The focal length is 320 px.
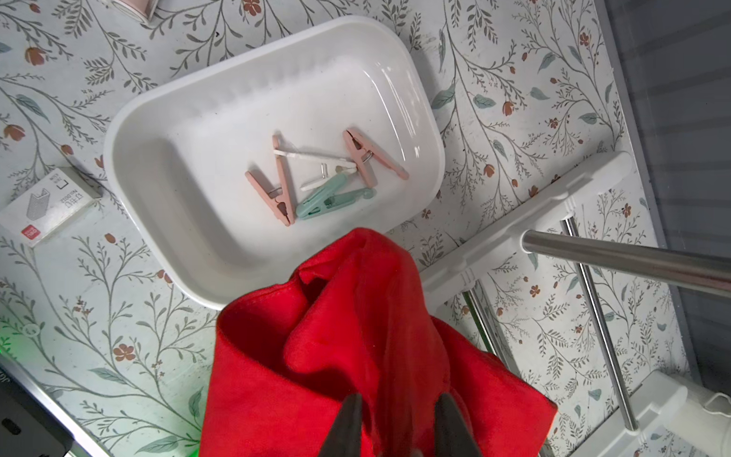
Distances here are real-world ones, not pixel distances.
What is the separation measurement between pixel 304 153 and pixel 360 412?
26.1 cm

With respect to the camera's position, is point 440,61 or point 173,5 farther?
point 440,61

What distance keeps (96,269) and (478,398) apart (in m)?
0.324

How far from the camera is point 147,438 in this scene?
1.036 feet

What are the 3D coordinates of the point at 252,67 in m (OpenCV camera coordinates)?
(-0.085, -0.115, 0.254)

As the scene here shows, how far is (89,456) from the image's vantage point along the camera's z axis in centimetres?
30.6

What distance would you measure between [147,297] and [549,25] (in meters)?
0.515

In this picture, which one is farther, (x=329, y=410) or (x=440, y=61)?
(x=440, y=61)

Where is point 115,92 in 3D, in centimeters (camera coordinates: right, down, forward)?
(-20.1, -10.4, 28.1)

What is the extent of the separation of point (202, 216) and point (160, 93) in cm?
10.5

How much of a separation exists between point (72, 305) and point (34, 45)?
19.1 centimetres

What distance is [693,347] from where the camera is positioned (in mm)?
540

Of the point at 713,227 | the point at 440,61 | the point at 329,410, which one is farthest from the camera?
the point at 713,227

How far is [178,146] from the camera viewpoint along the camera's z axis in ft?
0.961

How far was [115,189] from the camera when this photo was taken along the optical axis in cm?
23.1

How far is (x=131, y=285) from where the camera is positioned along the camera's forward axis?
29.9 centimetres

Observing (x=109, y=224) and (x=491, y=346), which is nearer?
(x=109, y=224)

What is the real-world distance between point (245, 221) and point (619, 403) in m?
0.562

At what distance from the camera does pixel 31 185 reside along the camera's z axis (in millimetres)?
275

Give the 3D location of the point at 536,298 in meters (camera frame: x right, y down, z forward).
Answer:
(0.234, 0.090, 0.411)

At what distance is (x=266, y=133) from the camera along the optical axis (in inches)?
12.15

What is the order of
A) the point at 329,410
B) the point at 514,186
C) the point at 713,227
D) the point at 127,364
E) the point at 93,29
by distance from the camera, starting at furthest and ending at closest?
the point at 713,227
the point at 514,186
the point at 127,364
the point at 93,29
the point at 329,410

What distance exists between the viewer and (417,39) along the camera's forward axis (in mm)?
336
